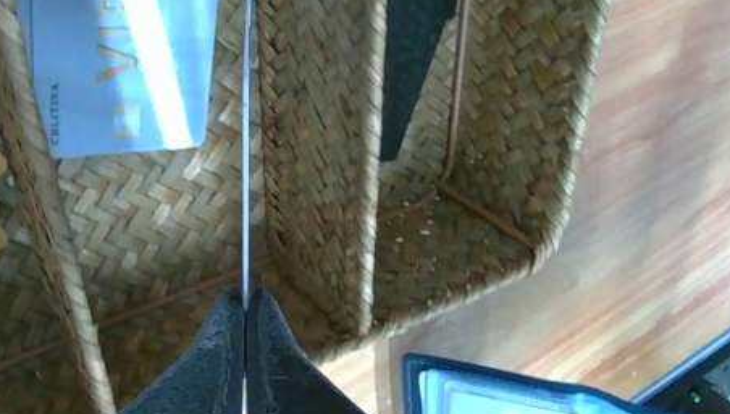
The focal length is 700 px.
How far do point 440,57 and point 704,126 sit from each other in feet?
0.754

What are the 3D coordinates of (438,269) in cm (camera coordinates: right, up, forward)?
(2.5, -2.3, 26.0)

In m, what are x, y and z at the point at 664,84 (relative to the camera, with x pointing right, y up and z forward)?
(0.149, 0.062, 0.382)

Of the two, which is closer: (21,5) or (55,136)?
(21,5)

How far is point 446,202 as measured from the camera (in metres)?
0.293

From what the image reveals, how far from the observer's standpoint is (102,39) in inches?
7.38

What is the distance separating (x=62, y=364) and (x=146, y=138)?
3.11 inches

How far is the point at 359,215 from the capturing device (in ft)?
0.659

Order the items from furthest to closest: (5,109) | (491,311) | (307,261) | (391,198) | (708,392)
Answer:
(708,392) > (491,311) > (391,198) > (307,261) > (5,109)

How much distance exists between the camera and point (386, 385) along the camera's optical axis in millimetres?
359

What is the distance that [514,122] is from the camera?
264mm

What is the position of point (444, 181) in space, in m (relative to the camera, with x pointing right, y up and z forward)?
(0.031, 0.010, 0.297)

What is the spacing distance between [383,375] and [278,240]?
0.430ft

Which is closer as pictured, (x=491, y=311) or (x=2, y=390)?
(x=2, y=390)

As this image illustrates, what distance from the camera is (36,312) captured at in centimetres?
21.5

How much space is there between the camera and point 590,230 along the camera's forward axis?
0.406 metres

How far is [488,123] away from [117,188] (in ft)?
0.461

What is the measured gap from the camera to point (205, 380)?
91 millimetres

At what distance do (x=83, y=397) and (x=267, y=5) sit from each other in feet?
0.430

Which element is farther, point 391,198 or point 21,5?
point 391,198

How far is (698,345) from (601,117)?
12.33 inches

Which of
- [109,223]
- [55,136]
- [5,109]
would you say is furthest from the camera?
[109,223]

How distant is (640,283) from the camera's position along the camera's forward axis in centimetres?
47.7
